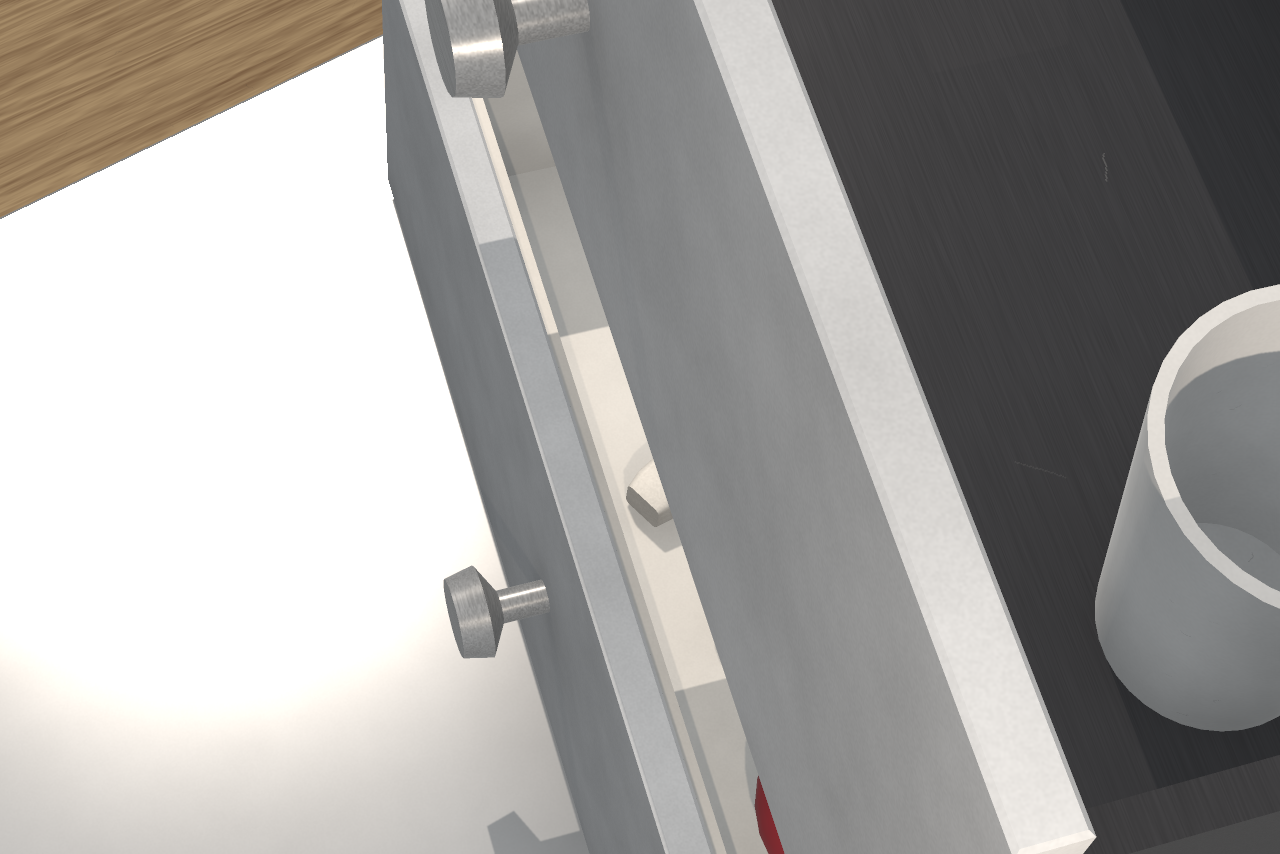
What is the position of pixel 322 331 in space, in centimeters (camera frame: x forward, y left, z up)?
(85.7, 10.9, 3.3)

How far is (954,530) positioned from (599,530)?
1.065ft

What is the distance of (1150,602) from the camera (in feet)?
1.484

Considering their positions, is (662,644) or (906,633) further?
(662,644)

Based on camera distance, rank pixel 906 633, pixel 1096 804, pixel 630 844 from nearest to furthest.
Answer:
pixel 906 633
pixel 1096 804
pixel 630 844

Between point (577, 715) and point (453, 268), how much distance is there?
144 millimetres

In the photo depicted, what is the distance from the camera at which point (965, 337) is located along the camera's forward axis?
52.5 centimetres

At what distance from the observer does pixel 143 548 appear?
32.16 inches

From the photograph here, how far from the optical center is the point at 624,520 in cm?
82.5

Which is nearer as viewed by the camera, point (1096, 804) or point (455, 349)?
point (1096, 804)

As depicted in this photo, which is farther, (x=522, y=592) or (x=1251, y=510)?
(x=522, y=592)

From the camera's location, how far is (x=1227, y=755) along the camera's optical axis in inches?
19.18

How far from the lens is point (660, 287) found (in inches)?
18.25

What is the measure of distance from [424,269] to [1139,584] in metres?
0.424

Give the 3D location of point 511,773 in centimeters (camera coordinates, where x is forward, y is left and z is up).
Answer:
(79.2, 4.1, -11.0)

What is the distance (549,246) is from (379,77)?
0.318ft

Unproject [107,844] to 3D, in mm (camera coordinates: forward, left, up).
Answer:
(772, 165, -130)

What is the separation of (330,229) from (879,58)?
36.0 centimetres

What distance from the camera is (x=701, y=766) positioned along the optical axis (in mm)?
789

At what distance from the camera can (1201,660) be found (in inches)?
17.84

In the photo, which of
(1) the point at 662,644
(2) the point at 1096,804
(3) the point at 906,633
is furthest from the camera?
(1) the point at 662,644

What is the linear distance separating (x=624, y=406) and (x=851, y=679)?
45.4 centimetres

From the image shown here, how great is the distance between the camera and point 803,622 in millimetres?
416
